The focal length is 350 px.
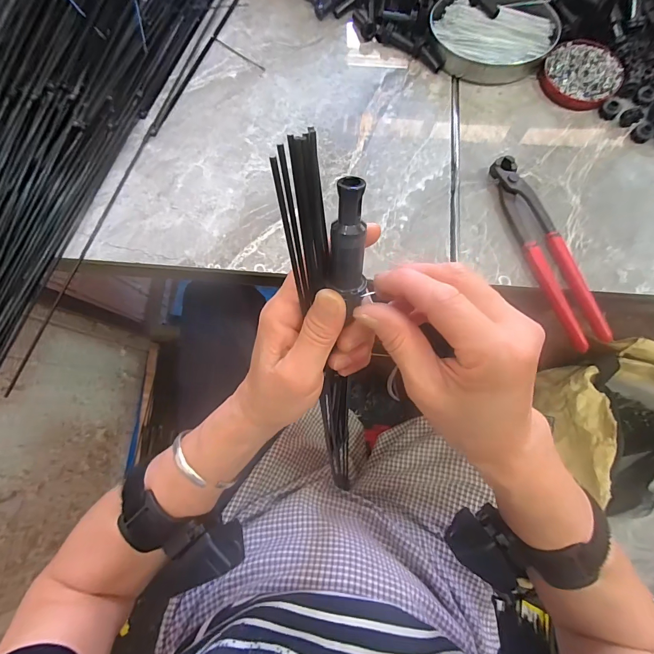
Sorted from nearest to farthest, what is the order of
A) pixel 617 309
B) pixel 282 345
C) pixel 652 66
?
pixel 282 345, pixel 652 66, pixel 617 309

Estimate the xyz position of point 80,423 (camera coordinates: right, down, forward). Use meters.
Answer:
(-0.558, 0.219, 0.796)

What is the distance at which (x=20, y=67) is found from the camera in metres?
0.342

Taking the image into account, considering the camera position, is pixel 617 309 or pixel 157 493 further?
pixel 617 309

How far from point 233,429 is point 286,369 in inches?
2.75

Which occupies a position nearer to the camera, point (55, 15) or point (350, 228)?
point (350, 228)

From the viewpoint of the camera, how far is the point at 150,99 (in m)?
0.397

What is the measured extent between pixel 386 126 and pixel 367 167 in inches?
2.22

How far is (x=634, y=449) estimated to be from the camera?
1.913 ft

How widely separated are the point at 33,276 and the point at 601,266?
566 millimetres

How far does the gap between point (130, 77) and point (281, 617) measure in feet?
1.784

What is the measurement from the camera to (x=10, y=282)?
0.348 meters

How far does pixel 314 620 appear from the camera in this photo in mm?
287

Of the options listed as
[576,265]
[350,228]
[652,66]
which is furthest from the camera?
[652,66]

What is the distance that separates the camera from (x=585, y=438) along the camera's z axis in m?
0.446

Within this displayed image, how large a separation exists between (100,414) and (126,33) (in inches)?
31.10

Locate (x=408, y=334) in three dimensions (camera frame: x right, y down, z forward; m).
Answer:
(0.045, 0.004, 0.192)

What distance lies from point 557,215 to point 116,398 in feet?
3.291

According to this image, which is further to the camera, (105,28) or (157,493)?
(105,28)

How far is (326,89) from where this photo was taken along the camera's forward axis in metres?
0.398

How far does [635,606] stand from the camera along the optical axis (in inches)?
9.26

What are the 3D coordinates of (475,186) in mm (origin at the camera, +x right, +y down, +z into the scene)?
(155, -147, 368)

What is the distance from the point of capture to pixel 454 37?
39.1cm
